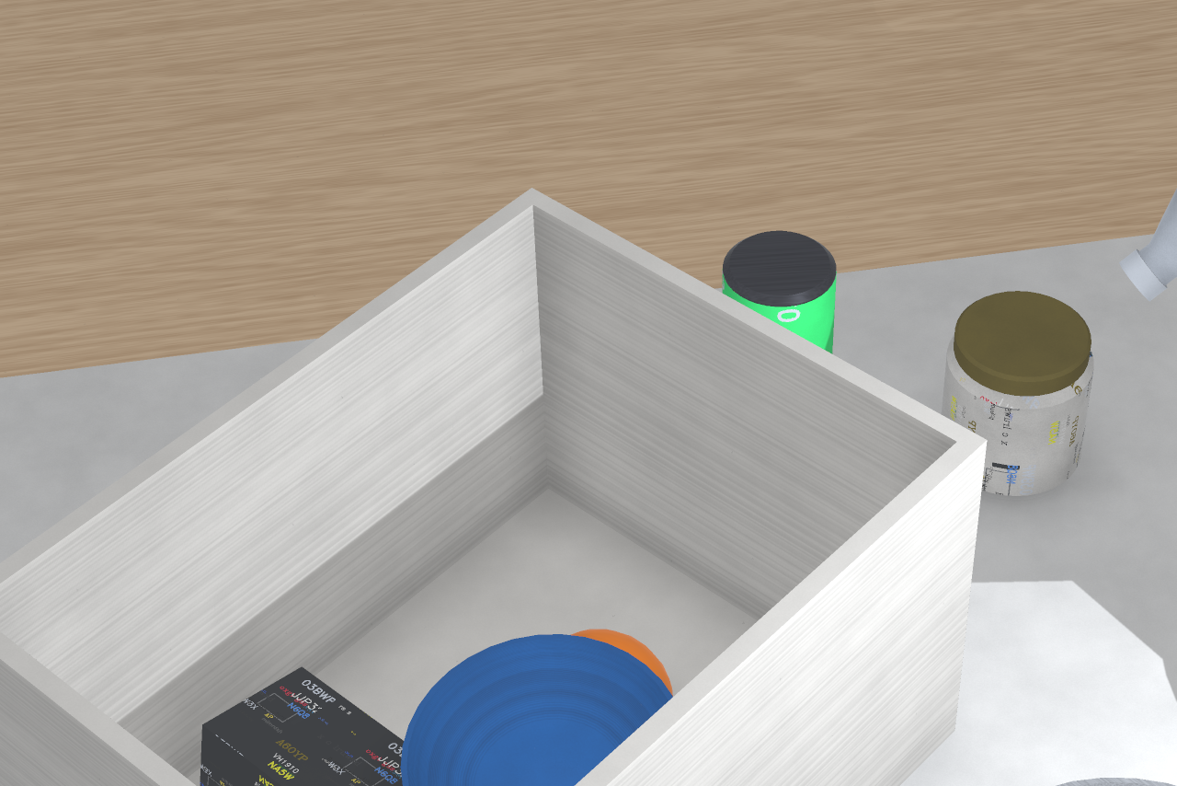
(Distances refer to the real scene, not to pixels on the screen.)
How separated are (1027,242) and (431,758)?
1874mm

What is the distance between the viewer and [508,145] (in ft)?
10.386

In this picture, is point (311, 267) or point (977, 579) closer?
point (977, 579)

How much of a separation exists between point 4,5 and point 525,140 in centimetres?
77.3

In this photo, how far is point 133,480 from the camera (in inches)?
48.21

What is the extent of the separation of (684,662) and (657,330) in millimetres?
194

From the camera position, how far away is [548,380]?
4.766ft

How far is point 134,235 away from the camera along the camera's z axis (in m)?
3.060

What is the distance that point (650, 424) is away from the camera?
1.405 meters

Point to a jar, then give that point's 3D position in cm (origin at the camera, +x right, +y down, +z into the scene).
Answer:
(1021, 387), at (24.5, -0.3, 144.3)

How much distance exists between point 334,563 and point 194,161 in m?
1.853

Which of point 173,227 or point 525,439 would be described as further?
point 173,227

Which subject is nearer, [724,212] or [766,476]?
[766,476]

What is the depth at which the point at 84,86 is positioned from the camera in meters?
3.280

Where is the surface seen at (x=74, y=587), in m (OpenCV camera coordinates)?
(-0.246, 0.093, 1.221)

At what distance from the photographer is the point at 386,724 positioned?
139.0cm

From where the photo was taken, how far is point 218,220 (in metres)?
3.076

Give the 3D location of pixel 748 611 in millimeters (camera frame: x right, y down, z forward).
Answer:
(90, 123, 1438)
